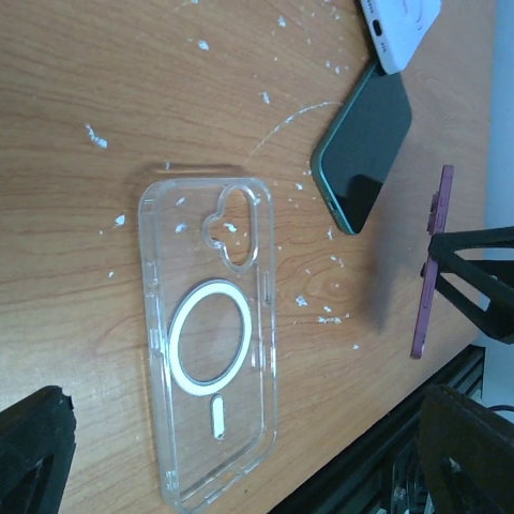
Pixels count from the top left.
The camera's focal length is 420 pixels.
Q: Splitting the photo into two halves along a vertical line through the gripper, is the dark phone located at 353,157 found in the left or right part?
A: right
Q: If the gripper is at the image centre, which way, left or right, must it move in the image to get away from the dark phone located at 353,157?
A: left
